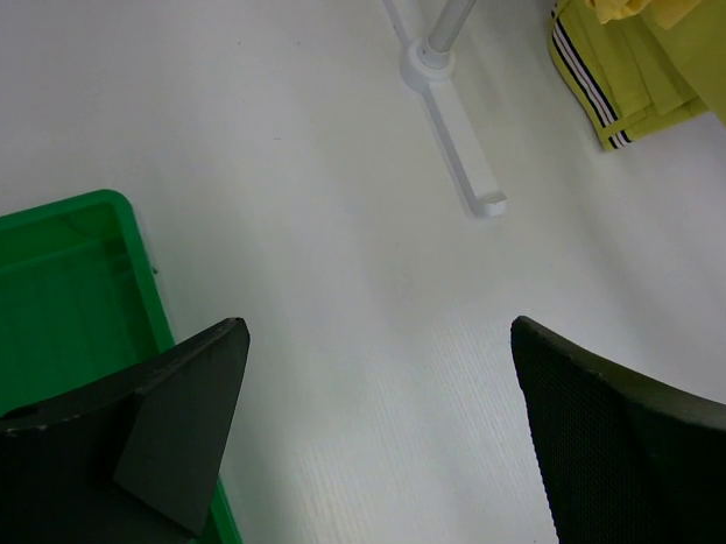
closer one (the point at (53, 305), the point at (500, 276)):
the point at (53, 305)
the point at (322, 276) depth value:
43.0 centimeters
depth of the point at (44, 51):
43.6 centimeters
camera depth of the point at (166, 290):
40.3 centimeters
the point at (44, 51) → the point at (166, 290) length:
26.4 centimeters
the point at (494, 237) camera depth:
47.2 centimeters
the point at (494, 237) / the point at (53, 305) distance:
41.2 centimeters
